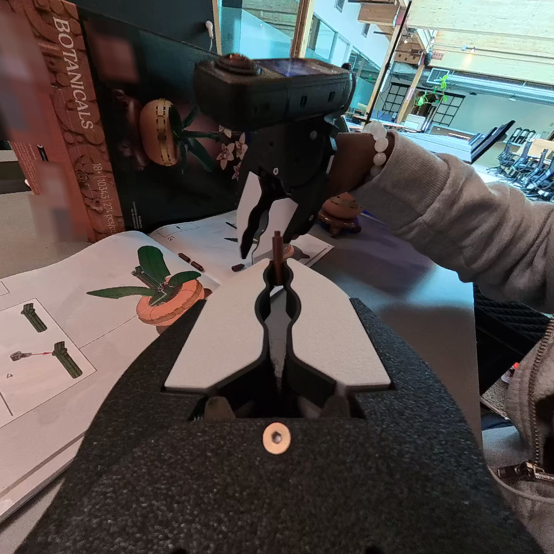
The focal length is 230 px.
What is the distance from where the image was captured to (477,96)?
497.3 centimetres

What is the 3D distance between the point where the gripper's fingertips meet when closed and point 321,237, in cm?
25.6

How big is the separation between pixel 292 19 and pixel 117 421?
20.154 ft

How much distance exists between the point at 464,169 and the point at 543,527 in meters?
0.273

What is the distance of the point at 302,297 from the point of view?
0.096 m

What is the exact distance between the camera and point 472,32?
4.331m

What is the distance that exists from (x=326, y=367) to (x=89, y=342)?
0.186 metres

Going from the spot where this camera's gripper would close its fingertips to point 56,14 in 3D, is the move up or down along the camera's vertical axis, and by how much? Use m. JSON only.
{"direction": "up", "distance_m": 0.170}

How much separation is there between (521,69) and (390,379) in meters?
7.477

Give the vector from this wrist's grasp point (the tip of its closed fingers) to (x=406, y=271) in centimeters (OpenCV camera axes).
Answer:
(19.5, 0.0, 20.5)

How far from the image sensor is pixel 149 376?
6.7 cm

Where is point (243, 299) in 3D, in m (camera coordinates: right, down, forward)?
(-0.014, 0.009, 0.096)

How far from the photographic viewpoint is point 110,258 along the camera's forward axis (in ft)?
0.807

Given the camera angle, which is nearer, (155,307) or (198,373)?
(198,373)

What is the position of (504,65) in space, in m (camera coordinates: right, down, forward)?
(4.395, -4.094, 4.490)

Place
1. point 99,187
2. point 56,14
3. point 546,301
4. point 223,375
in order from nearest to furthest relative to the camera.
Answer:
point 223,375 → point 56,14 → point 99,187 → point 546,301

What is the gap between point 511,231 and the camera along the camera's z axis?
0.236 metres

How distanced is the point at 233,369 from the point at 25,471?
0.456ft

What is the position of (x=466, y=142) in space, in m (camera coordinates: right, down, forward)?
(2.377, -1.683, 2.912)

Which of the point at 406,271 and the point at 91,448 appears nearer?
the point at 91,448

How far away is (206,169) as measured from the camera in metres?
0.314

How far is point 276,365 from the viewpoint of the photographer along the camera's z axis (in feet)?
0.613

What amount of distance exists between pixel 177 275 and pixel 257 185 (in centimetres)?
12.3

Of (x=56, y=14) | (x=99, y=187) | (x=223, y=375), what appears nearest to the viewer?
(x=223, y=375)

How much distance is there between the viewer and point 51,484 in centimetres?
11.4

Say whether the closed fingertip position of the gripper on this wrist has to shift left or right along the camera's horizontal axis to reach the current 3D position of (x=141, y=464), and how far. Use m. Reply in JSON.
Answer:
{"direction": "left", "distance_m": 0.027}
